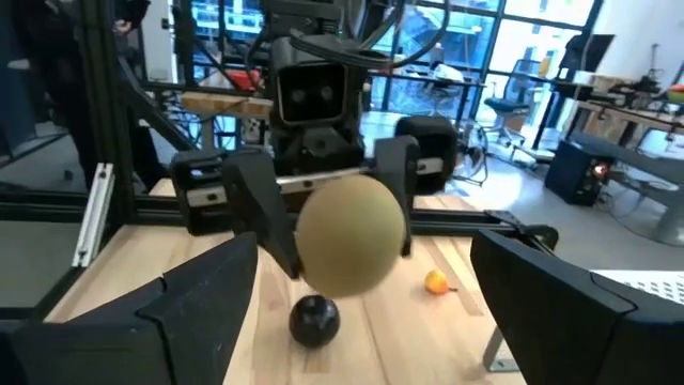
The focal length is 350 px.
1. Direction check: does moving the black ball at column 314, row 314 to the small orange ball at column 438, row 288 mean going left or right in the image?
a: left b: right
b
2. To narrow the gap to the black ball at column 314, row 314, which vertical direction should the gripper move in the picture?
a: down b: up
a
